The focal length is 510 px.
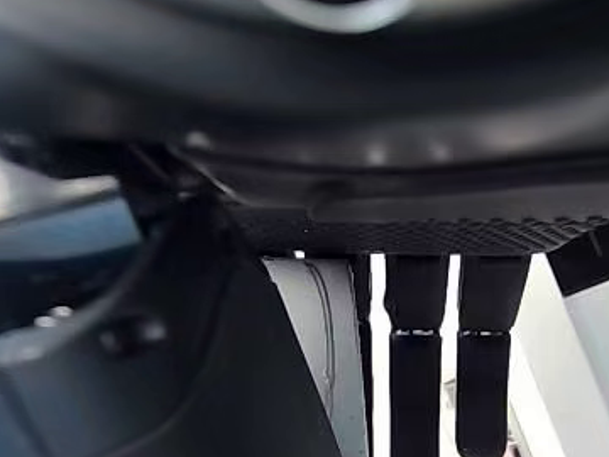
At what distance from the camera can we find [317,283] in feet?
0.385

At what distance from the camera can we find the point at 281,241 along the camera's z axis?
102 millimetres

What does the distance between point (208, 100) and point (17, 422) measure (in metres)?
0.036

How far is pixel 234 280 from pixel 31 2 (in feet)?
0.103

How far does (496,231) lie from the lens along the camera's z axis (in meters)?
0.090

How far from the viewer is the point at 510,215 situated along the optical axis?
6.7 cm

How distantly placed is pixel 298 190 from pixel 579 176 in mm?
35

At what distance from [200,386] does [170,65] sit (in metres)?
0.032

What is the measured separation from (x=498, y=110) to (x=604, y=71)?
0.011 meters

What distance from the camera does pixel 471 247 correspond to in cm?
10.1

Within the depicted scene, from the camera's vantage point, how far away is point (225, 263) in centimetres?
6.4

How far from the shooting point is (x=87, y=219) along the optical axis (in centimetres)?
5.9

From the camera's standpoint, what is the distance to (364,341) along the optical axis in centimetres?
13.0

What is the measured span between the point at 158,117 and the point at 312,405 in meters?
0.043

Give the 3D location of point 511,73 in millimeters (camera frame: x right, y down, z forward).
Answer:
(21, -16, 52)

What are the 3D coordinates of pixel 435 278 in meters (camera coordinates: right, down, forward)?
(0.037, 0.014, 0.141)

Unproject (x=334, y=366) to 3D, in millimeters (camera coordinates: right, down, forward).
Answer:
(6, 31, 114)

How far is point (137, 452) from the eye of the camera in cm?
5.3
